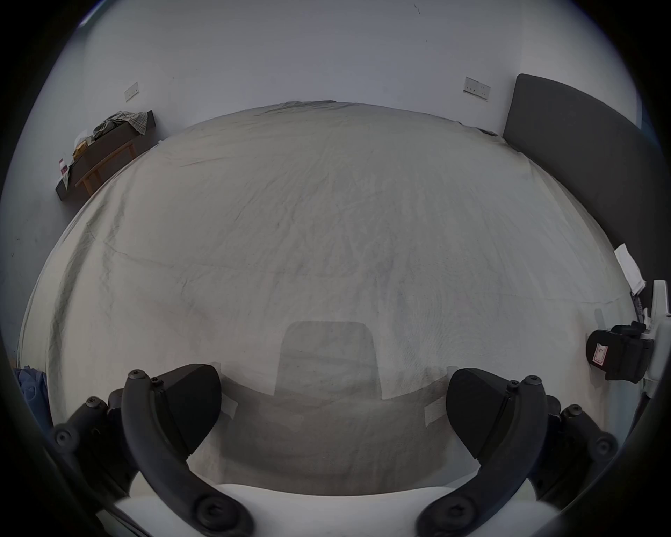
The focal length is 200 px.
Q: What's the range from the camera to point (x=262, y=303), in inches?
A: ~4.2 in
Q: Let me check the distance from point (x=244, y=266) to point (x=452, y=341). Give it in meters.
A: ~0.133 m
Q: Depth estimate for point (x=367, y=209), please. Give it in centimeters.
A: ~16.0 cm
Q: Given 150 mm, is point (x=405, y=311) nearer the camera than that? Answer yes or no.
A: yes
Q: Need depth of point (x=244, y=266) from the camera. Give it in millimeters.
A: ~122 mm
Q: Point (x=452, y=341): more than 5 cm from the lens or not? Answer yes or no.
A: yes
